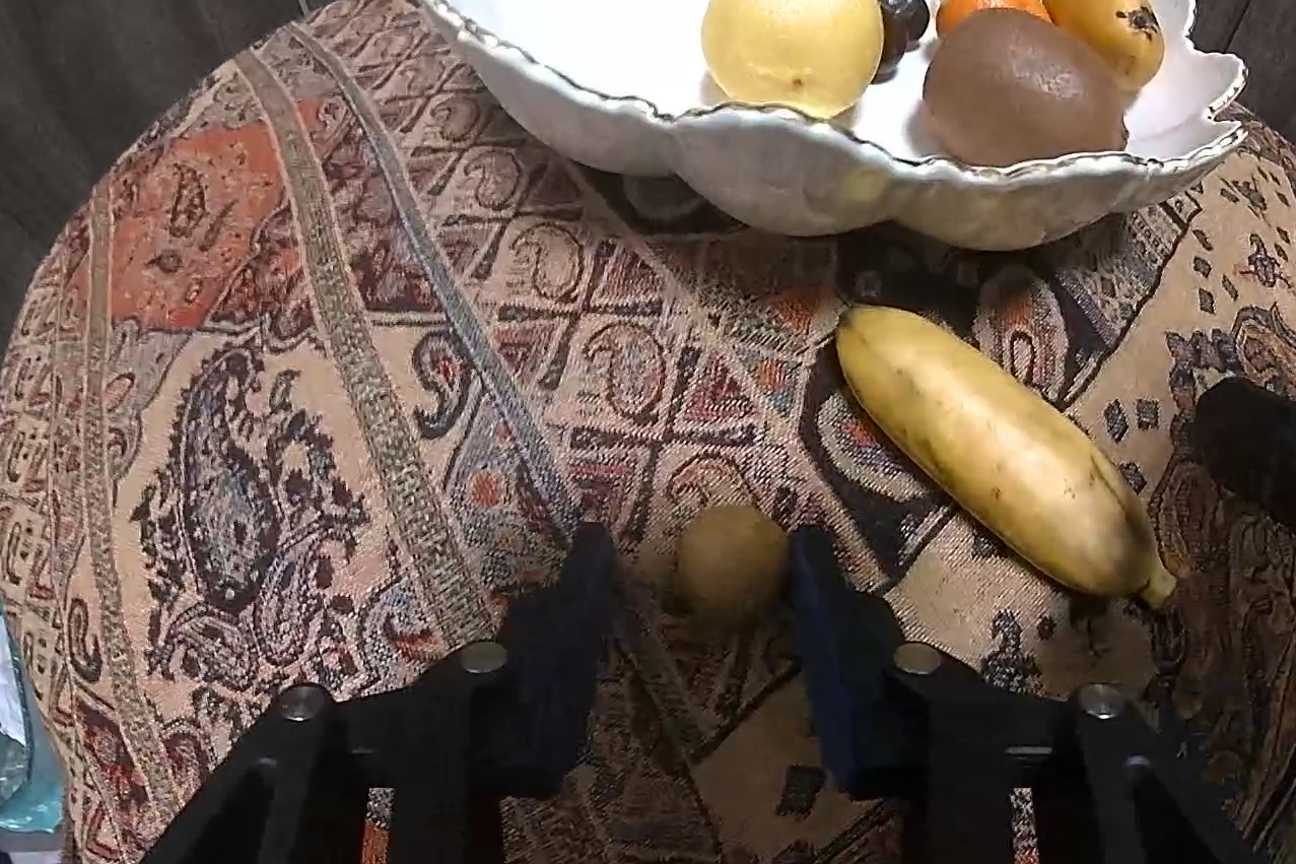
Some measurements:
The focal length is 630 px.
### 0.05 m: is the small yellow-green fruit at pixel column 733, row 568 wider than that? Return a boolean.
false

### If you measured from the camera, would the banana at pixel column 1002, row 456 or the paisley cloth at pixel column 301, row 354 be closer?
The banana is closer to the camera.

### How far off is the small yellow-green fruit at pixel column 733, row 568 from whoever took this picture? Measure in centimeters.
Approximately 11.1 cm.

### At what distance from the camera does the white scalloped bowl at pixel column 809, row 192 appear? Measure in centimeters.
The white scalloped bowl at pixel column 809, row 192 sits about 11.3 cm away.

